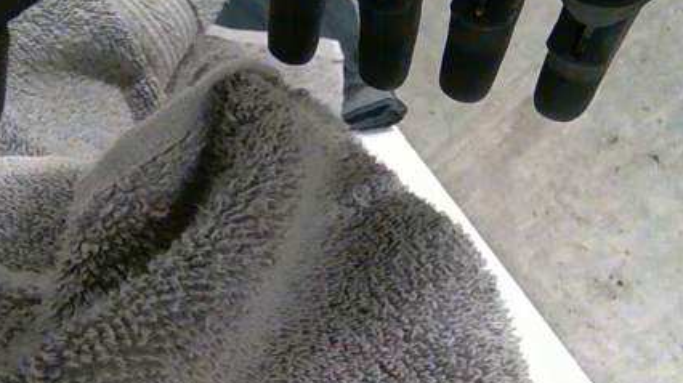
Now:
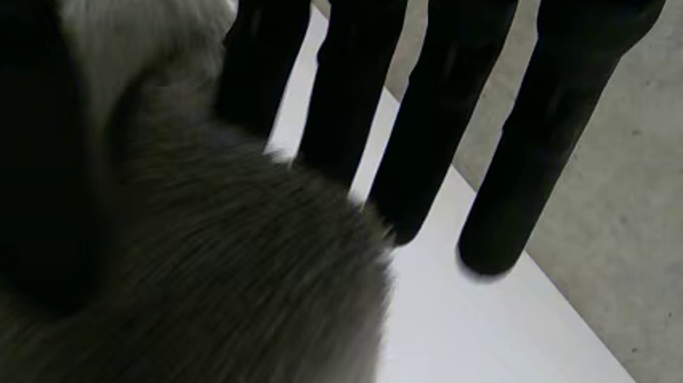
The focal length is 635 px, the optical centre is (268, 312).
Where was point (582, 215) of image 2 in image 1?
[642, 340]
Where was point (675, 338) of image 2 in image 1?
out of view
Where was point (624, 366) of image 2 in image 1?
out of view
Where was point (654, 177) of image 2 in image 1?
out of view
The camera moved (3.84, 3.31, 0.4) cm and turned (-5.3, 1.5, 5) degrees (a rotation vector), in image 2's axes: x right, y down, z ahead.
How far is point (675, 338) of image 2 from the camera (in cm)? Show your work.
Same point in image 1: out of view, so can't triangulate
Depth by eye ~ 57.9 cm
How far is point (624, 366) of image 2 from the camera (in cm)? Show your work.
Same point in image 1: out of view, so can't triangulate
Depth by eye ~ 60.7 cm
